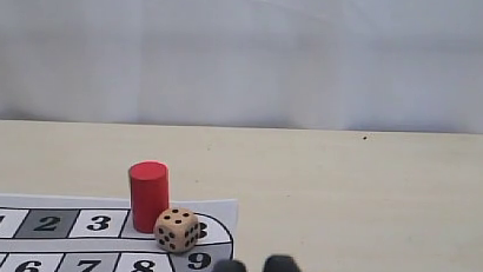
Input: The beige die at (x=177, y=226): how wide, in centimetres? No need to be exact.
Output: It measures about 4 centimetres.
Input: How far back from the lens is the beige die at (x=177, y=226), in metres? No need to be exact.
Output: Maybe 0.47 metres.
